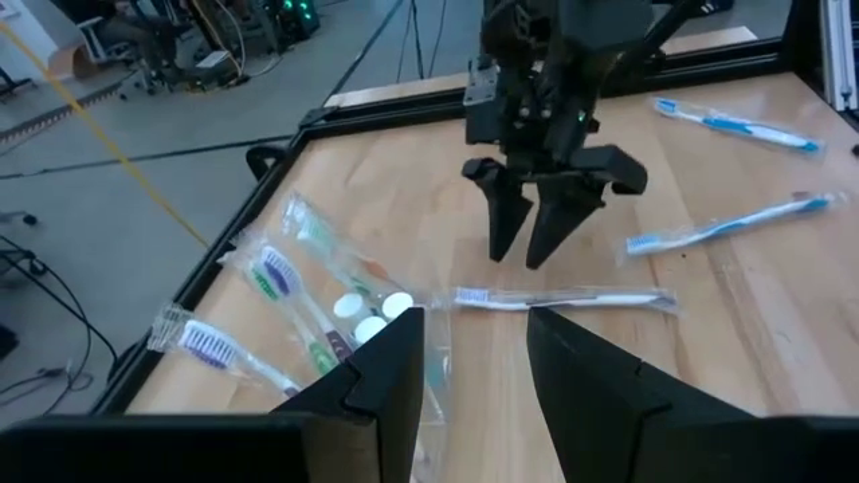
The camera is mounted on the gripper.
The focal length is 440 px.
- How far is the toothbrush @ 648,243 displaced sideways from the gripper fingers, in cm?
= right: 19.2
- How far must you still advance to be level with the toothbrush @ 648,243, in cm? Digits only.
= 28.8
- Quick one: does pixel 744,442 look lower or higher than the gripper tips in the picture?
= lower
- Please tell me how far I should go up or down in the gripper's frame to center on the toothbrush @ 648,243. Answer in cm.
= down: 8.2
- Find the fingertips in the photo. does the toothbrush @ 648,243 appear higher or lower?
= higher
